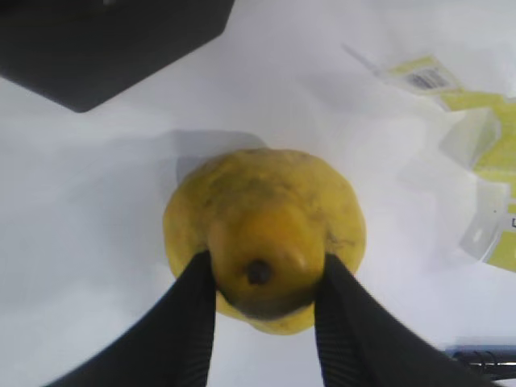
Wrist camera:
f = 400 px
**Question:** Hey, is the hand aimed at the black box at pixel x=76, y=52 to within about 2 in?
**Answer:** No

